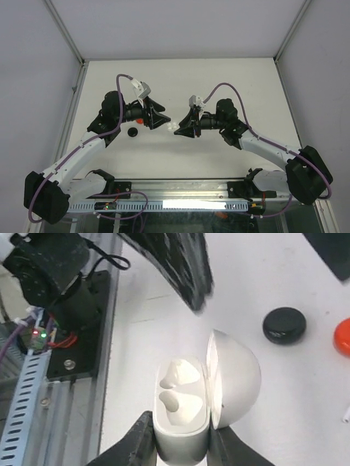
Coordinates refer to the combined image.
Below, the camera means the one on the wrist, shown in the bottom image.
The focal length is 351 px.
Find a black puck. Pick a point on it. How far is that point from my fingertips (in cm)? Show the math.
Where the fingertips would meet: pixel (183, 420), depth: about 14.9 cm
Black puck: pixel (283, 325), depth: about 39.1 cm
Forward = object depth - fingertip depth = 39.1 - 14.9 = 24.2 cm
Right of the fingertips: about 11.1 cm
Down from the fingertips: about -7.8 cm
Straight-line distance = sqrt(forward^2 + right^2 + down^2) = sqrt(24.2^2 + 11.1^2 + (-7.8)^2) = 27.7 cm
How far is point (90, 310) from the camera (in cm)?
46.7
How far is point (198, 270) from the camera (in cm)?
10.6
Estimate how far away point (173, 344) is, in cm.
43.6
